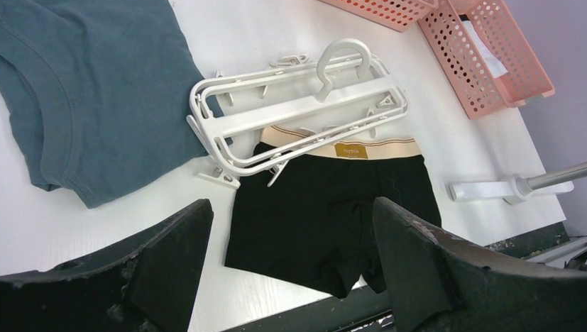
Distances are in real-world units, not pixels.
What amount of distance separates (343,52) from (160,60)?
1.056 ft

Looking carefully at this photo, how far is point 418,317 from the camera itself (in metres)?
0.09

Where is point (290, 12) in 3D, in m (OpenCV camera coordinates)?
(-0.005, -0.269, 0.533)

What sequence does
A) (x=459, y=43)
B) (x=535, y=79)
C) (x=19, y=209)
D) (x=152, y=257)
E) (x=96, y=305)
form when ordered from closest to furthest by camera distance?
(x=96, y=305) → (x=152, y=257) → (x=19, y=209) → (x=459, y=43) → (x=535, y=79)

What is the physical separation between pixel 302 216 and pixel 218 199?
11.2cm

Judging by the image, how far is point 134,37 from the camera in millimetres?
366

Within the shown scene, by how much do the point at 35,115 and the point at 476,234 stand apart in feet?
2.15

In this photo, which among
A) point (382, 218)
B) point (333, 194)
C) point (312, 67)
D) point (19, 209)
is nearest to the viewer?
point (382, 218)

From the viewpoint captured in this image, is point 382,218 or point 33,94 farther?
point 33,94

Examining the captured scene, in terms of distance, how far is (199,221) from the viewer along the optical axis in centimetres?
12.8

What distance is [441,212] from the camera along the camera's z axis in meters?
0.52

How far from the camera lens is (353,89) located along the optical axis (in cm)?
49.0

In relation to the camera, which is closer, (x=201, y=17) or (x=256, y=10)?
(x=201, y=17)

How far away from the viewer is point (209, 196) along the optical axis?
0.38m

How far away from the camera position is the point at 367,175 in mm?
476

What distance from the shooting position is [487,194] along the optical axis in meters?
0.56

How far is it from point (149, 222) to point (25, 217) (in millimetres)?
111

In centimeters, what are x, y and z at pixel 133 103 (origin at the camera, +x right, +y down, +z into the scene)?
(-18.1, -7.1, 34.6)

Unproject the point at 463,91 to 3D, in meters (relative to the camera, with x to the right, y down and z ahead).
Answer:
(0.355, -0.156, 0.630)

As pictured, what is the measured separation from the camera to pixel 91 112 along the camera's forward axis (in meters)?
0.33

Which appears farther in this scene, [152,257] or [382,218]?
[382,218]

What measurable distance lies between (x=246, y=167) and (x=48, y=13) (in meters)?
0.28

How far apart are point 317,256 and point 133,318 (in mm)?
342
